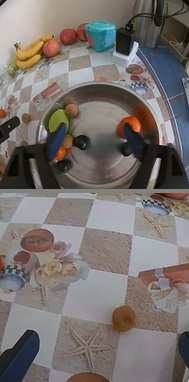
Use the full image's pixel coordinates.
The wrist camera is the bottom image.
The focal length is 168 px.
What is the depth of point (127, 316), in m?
0.16
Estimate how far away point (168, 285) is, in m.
0.20
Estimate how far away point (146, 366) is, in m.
0.16
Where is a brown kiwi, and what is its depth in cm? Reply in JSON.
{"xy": [124, 318], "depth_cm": 16.2}
